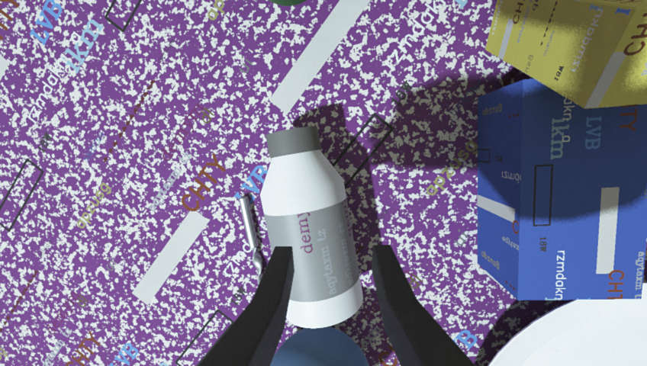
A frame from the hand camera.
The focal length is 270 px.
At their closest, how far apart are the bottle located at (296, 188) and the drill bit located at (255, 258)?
2 centimetres.

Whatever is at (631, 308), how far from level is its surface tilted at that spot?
22 deg.

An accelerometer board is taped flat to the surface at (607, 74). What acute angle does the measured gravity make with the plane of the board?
59 deg.

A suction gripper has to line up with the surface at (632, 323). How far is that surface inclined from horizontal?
0 deg.

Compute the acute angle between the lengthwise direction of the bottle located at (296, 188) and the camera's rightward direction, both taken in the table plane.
80 deg.

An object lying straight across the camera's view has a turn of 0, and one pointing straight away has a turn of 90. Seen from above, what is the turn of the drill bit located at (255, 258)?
79 deg.

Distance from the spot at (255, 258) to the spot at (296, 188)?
8 centimetres.

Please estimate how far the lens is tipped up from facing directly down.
10 deg.

